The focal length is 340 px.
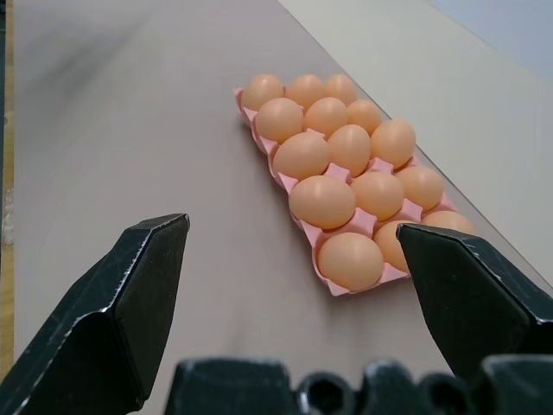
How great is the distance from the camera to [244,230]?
26.0 centimetres

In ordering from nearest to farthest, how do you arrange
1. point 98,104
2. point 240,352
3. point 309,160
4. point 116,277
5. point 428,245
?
point 116,277
point 428,245
point 240,352
point 309,160
point 98,104

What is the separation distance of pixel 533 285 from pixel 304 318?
0.556ft

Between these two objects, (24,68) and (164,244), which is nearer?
(164,244)

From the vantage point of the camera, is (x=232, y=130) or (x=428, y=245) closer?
(x=428, y=245)

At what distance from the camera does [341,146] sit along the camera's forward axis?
0.279 metres

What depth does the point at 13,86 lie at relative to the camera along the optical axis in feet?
1.053

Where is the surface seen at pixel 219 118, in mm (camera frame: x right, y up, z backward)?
(-55, 91, -349)

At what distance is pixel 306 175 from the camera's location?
0.260 m

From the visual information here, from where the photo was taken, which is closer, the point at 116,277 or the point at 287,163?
the point at 116,277

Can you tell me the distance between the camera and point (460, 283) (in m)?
0.073

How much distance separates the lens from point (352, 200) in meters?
0.239

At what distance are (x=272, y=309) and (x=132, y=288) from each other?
0.550 ft

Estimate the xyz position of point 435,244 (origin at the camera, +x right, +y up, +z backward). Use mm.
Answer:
(40, -9, -83)

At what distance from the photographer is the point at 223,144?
323mm

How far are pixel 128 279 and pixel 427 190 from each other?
0.253 m

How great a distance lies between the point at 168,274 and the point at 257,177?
0.224 meters

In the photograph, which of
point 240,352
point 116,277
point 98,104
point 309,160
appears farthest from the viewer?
point 98,104

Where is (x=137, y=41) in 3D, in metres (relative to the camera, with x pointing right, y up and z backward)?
(-0.170, 0.208, -0.426)

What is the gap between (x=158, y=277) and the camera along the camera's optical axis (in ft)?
0.247

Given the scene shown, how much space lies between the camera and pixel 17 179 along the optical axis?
253 millimetres

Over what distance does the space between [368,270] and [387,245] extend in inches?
1.26
